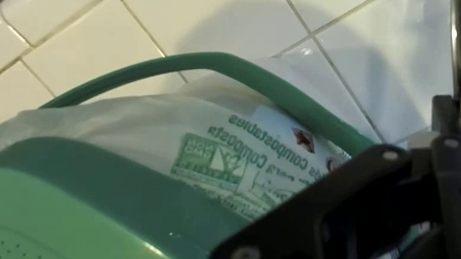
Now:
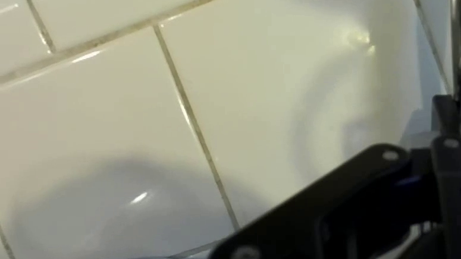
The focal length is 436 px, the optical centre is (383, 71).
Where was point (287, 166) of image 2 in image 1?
out of view
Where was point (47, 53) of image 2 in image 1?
out of view
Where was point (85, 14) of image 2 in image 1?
out of view
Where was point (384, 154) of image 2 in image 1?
on the gripper
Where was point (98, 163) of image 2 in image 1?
[216, 8]
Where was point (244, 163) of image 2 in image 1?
out of view
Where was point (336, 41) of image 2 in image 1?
out of view
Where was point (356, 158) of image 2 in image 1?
on the gripper
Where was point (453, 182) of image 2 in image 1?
on the gripper
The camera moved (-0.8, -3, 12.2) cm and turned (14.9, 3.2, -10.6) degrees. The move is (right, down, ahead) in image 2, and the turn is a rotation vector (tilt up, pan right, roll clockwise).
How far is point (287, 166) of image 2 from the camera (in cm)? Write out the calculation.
Match in image 1: out of view, so can't triangulate
Depth ≈ 19.9 cm
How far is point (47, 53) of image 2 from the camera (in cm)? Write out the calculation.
Match in image 1: out of view, so can't triangulate
Depth ≈ 20.0 cm
